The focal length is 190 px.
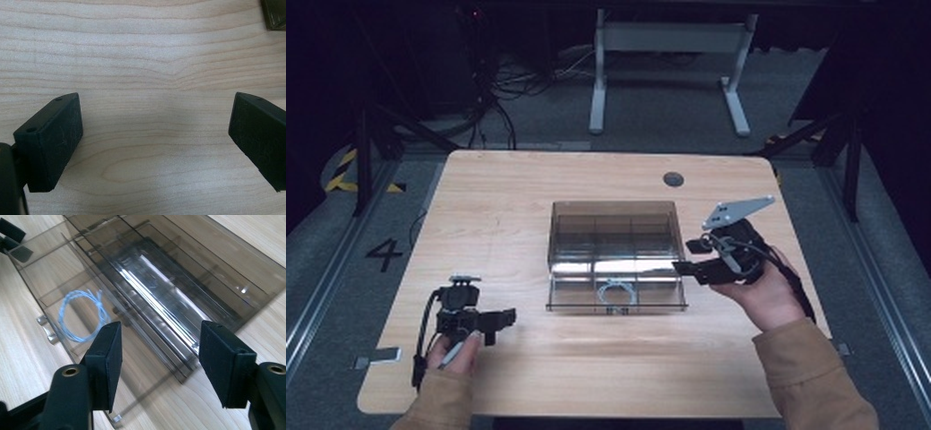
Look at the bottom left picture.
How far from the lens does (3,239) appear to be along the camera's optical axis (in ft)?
0.875

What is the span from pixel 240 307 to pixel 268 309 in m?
0.061

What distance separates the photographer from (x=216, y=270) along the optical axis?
0.265 meters

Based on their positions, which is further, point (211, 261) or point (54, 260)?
point (54, 260)

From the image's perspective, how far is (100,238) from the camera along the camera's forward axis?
0.280 metres

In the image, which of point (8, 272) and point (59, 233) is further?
point (8, 272)

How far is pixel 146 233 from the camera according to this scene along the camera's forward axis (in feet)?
1.077

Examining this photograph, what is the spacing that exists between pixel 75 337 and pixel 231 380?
0.239 meters

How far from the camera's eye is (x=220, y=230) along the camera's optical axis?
0.741 feet

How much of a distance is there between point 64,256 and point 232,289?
282 mm

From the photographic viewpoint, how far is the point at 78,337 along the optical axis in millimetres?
275

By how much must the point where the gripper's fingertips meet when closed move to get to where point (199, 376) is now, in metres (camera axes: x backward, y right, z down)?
(-0.135, 0.063, 0.061)

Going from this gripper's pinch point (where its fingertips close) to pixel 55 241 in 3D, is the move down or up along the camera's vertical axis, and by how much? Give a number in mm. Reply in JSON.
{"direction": "up", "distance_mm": 110}

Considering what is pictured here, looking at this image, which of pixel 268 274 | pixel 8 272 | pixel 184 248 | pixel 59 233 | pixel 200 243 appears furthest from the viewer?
pixel 8 272

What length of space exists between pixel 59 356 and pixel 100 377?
8.54 inches

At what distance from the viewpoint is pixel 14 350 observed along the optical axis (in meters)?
0.269

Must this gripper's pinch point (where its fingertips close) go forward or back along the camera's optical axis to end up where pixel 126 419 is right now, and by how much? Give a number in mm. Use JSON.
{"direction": "forward", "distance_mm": 115}

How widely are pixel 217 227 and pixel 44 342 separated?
27.1 cm

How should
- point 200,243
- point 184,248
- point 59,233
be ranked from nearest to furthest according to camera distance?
point 59,233 < point 200,243 < point 184,248

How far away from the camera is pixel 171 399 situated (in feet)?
0.774

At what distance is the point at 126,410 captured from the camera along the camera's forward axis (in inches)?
9.12

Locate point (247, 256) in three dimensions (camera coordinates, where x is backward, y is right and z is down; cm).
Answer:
(-21.6, 11.7, -7.4)

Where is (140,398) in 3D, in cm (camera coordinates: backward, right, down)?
(-23.7, -0.3, 9.3)

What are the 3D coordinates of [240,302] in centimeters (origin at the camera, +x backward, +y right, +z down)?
(-26.0, 13.2, -2.7)

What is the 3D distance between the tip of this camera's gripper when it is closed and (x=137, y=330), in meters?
0.165

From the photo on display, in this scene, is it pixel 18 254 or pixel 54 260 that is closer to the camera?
pixel 18 254

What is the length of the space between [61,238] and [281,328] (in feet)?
1.061
